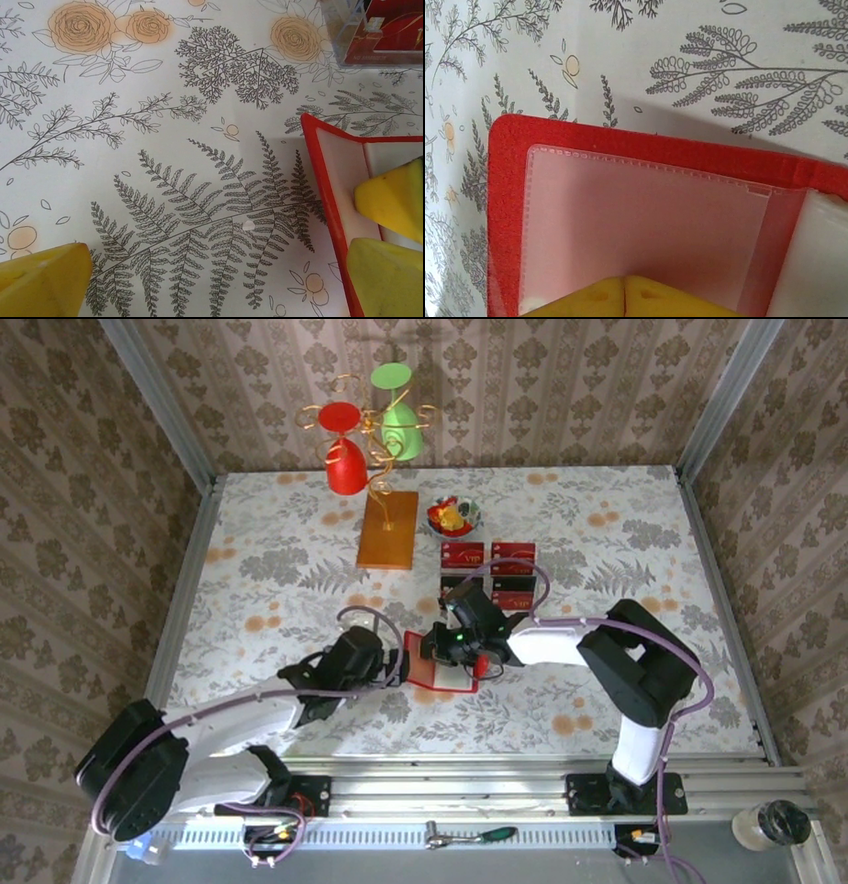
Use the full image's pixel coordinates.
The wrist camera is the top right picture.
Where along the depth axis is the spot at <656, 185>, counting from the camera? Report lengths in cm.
9.5 centimetres.
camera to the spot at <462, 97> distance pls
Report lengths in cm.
19.2 centimetres.
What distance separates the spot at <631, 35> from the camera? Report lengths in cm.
10.7 centimetres.
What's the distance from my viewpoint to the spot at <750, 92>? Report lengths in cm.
8.7 centimetres.
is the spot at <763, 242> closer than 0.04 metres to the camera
No.
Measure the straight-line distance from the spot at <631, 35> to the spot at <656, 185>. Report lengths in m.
0.046 metres.
